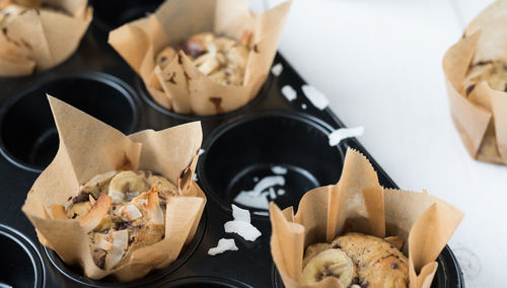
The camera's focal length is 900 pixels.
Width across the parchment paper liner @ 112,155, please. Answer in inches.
2.9 in
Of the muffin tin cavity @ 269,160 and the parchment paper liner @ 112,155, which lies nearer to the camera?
The parchment paper liner
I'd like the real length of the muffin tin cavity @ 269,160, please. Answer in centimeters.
7.4 cm
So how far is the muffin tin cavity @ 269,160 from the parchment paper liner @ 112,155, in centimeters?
10.0 cm
